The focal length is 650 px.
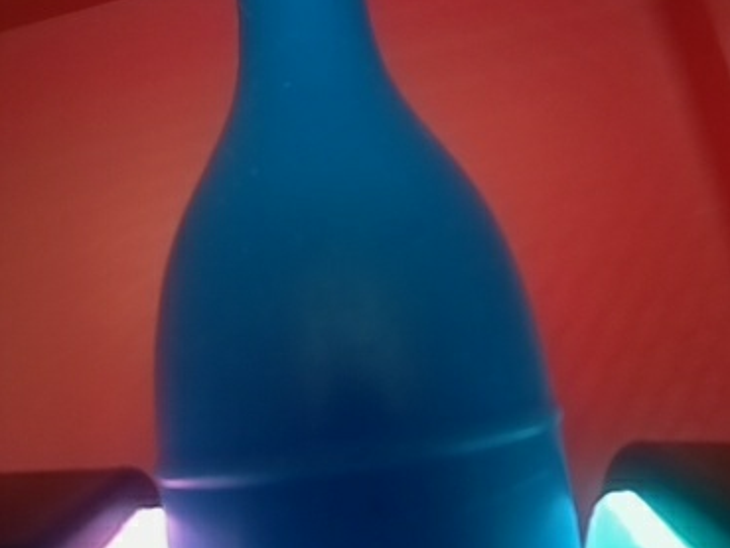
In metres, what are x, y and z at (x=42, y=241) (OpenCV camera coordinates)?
(-0.082, -0.008, 0.163)

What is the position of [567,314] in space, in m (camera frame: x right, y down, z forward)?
(0.055, 0.011, 0.177)

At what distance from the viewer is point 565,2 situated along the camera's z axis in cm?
17.8

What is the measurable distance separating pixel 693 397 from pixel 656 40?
102 mm

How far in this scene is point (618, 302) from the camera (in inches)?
7.06

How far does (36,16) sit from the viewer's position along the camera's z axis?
0.162 meters

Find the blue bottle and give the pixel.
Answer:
[354,320]

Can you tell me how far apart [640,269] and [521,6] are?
0.262 feet

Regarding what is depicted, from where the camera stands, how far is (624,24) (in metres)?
0.180

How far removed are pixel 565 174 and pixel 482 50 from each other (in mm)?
41

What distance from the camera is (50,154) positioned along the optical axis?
16.3 cm

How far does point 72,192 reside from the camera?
0.537 ft

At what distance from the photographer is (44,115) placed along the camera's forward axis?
163 mm

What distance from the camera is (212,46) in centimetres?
16.9

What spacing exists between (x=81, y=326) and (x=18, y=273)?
0.021m
